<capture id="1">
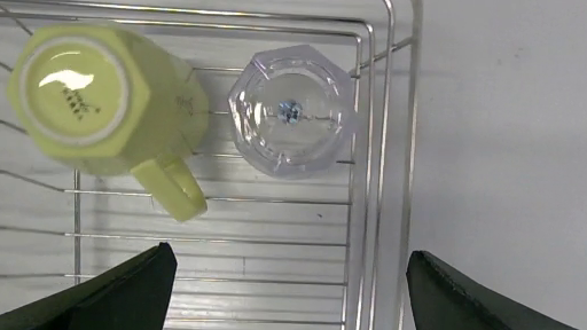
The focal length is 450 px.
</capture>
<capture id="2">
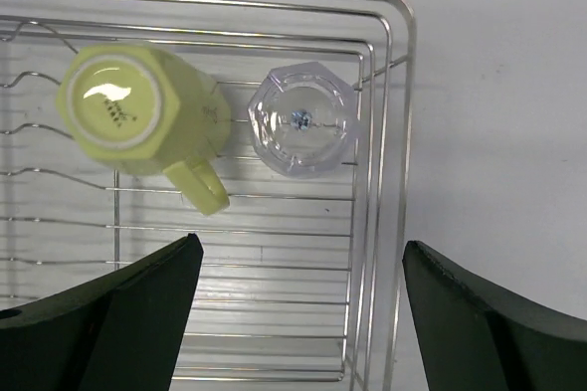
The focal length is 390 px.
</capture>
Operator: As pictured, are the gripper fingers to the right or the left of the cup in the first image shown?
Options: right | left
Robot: right
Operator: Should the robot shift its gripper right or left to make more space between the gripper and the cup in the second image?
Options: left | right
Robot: right
